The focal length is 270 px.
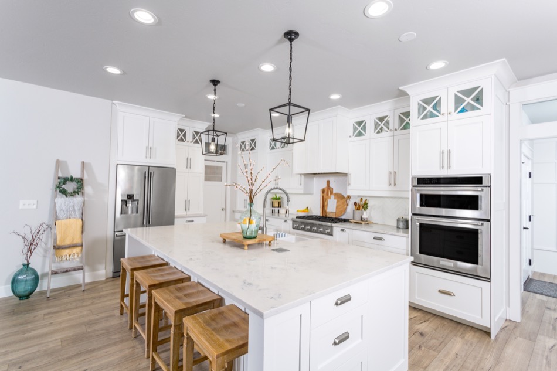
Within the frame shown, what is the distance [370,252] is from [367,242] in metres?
1.51

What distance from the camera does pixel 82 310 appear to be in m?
3.02

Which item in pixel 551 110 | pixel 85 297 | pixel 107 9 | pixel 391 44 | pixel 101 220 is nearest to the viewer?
pixel 107 9

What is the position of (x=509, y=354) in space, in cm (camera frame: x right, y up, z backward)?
(197, -145, -233)

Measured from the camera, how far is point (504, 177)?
296 centimetres

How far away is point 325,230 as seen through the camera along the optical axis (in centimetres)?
403

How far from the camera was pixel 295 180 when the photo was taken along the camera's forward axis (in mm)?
5098

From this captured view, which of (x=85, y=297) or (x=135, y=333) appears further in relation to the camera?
(x=85, y=297)

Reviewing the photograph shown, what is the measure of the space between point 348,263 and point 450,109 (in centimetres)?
221

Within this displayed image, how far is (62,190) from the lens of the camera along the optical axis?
358 cm

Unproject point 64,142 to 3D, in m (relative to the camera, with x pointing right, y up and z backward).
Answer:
(-2.95, 0.59, -3.75)

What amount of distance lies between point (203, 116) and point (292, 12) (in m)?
3.22

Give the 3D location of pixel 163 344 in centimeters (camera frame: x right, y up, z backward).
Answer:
(-100, -138, -238)

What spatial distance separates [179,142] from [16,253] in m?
2.74

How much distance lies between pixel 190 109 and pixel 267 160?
190 cm

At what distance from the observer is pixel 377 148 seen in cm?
389

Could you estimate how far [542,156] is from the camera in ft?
14.8

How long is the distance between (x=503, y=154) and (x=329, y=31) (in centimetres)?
233

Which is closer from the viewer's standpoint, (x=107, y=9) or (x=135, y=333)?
(x=107, y=9)

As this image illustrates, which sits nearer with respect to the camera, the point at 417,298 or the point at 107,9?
the point at 107,9

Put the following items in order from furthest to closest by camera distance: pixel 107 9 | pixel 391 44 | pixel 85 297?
pixel 85 297 > pixel 391 44 > pixel 107 9

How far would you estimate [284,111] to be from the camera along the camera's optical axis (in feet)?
14.1

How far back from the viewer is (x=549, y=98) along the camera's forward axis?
279 cm
